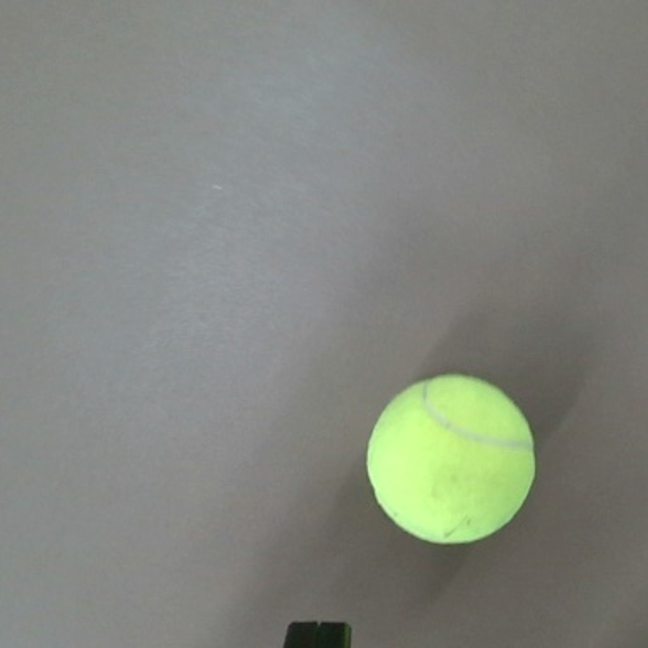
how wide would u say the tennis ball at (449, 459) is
62 mm
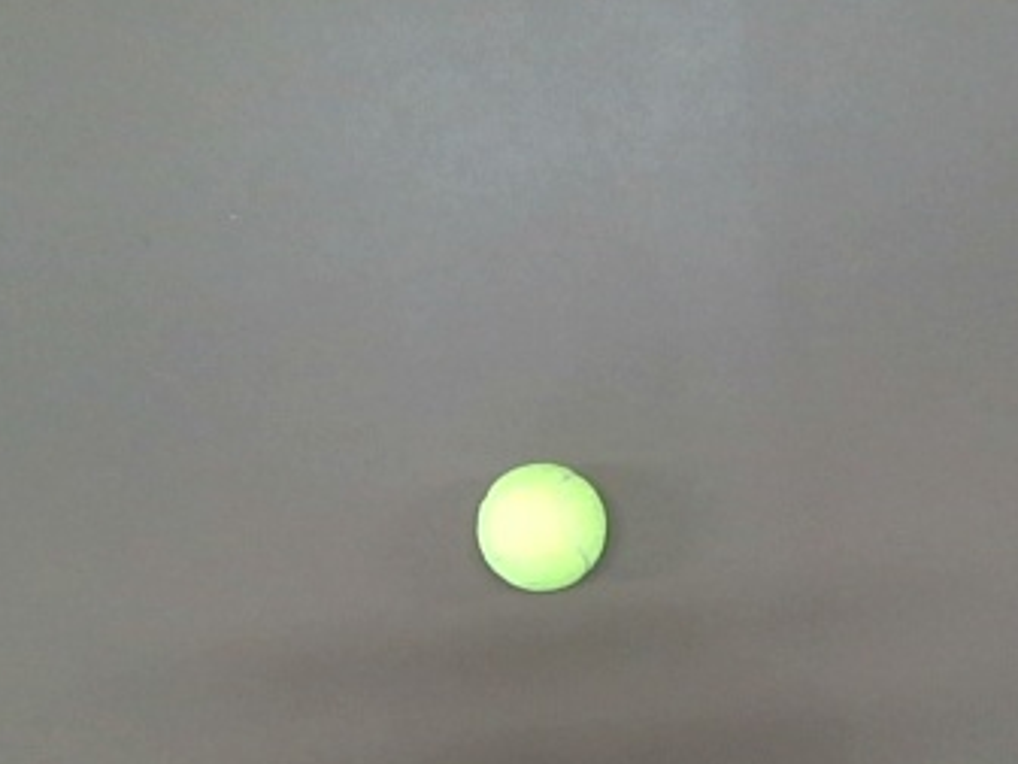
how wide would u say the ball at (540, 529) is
66 mm
